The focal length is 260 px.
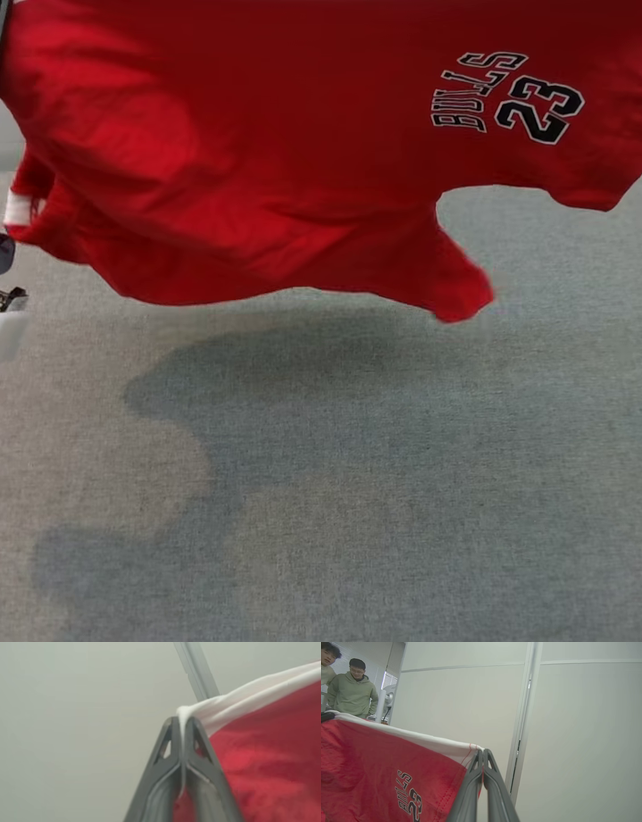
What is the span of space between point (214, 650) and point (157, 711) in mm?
246

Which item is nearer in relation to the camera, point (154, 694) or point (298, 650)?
point (154, 694)

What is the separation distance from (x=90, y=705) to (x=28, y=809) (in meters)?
0.276

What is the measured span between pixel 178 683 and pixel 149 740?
17.6 cm

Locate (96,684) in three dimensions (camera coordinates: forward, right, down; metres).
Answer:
(0.649, -0.159, -0.120)

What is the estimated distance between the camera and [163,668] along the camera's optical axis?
0.683 metres

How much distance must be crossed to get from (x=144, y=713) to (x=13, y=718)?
30.0 cm

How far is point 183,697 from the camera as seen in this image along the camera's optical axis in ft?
2.291

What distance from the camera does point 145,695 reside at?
0.675 metres

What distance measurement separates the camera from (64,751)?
2.106ft

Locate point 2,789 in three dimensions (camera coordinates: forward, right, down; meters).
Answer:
(0.618, -0.351, 0.127)

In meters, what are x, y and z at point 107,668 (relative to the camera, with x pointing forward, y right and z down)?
(0.652, -0.133, -0.162)

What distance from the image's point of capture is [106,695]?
2.151 feet

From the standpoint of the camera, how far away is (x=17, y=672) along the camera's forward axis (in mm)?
609

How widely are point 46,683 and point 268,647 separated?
2.082ft

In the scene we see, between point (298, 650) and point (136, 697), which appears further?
point (298, 650)

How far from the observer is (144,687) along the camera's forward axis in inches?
26.55

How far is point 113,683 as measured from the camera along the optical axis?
0.657 m

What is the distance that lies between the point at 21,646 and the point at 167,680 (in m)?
0.357

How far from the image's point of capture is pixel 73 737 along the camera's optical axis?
645 millimetres
